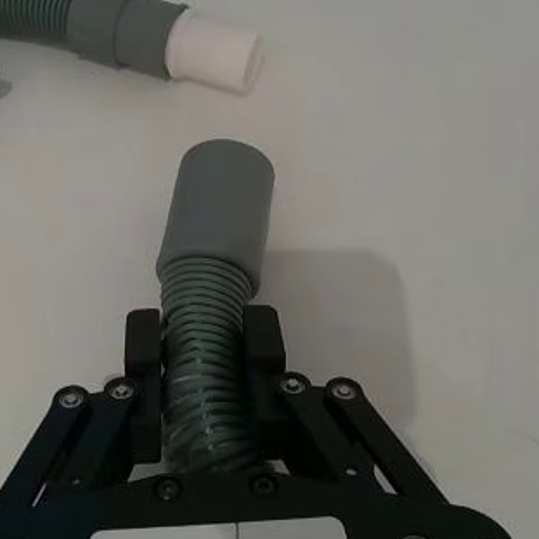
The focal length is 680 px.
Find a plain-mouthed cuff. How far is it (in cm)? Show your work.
Location: (215, 210)
Edges: (170, 205), (268, 222)
Size in the image = sqrt((268 - 170)^2 + (222 - 205)^2) = 99 px
True size: about 2.6 cm
Distance = focal length * true size / size in the image = 680 * 2.6 / 99 = 17.9 cm
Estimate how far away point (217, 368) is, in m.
0.16
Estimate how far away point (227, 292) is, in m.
0.17
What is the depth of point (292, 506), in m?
0.11
